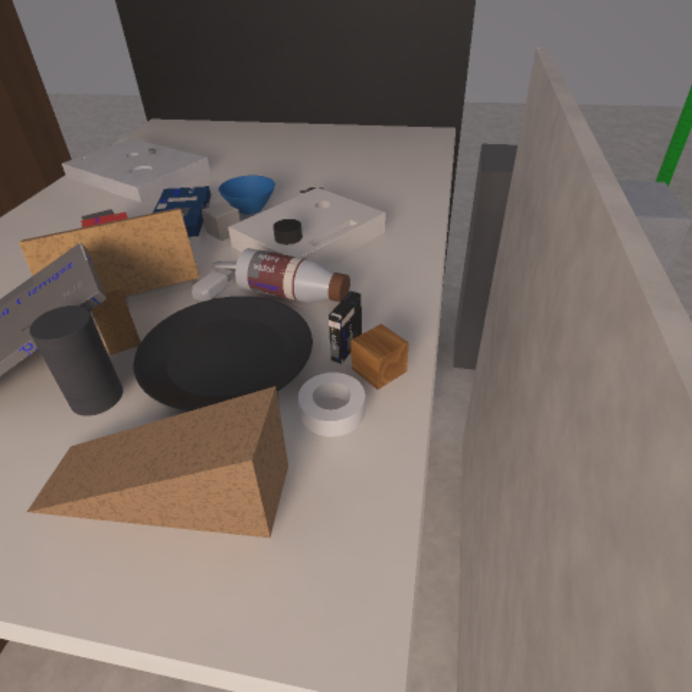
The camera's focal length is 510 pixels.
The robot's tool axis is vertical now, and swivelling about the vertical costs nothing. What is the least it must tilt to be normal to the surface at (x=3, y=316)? 23 deg
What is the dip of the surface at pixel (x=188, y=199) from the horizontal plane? 0 deg
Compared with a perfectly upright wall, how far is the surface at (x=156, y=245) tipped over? 19 deg
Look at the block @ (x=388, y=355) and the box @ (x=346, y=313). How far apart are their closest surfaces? 1.2 cm
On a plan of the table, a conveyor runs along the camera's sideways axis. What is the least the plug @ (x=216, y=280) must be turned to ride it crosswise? 30 deg
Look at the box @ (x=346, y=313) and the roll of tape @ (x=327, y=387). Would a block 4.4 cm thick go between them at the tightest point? no
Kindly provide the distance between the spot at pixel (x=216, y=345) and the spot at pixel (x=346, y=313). 13.9 cm
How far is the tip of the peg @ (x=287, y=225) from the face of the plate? 1.7 cm
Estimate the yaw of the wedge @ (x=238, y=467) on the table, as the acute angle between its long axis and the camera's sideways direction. 7 deg
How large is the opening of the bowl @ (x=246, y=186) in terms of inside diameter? 7.7 cm
